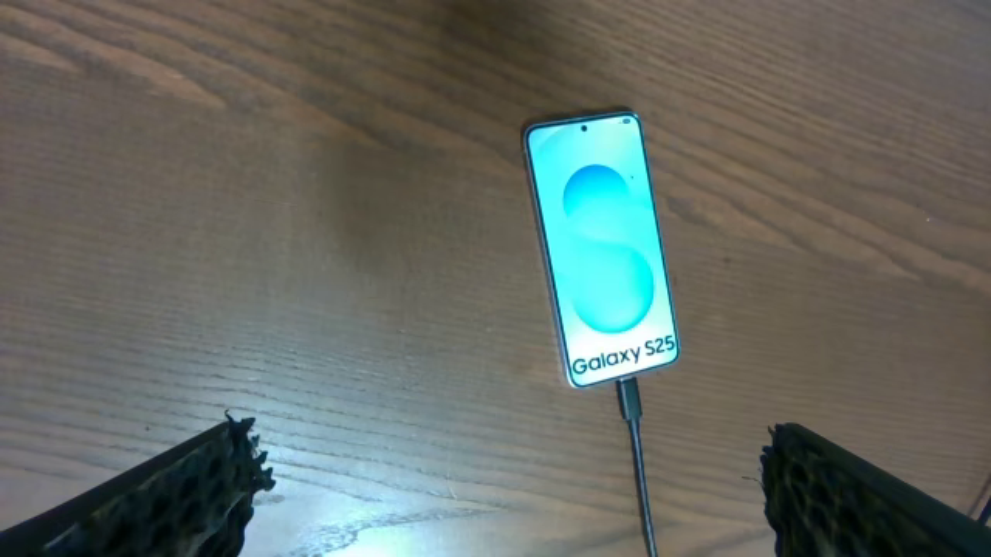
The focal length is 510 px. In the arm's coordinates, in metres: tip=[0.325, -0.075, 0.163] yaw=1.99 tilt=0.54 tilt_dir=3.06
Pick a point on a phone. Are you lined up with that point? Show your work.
Phone: pixel (586, 152)
Going straight down, the gripper lands at: (406, 346)
Gap right in the image: about 0.094 m
Gap up in the image: about 0.105 m
Image right, in the arm's axes = (cos(yaw), sin(yaw)) = (cos(1.99), sin(1.99)) = (-0.407, 0.913)
Image up, in the arm's axes = (-sin(yaw), cos(yaw)) = (-0.913, -0.407)
Move = gap right * image right + gap up * image up = 0.094 * (-0.407, 0.913) + 0.105 * (-0.913, -0.407) = (-0.134, 0.043) m
New position = tip + move = (0.325, -0.075) + (-0.134, 0.043) = (0.191, -0.032) m
Distance to move = sqrt((-0.134)^2 + 0.043^2) = 0.141 m
Lined up (within 0.02 m)? 0.141 >= 0.02, so no
